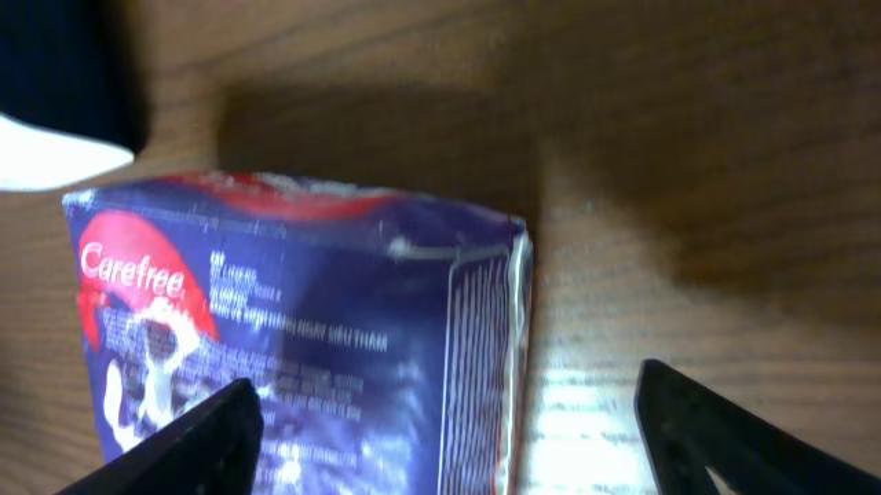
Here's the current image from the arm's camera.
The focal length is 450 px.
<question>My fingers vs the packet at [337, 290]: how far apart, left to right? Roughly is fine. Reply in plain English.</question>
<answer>To line the gripper up with the packet at [337, 290], it needs to move 2 cm to the left.</answer>
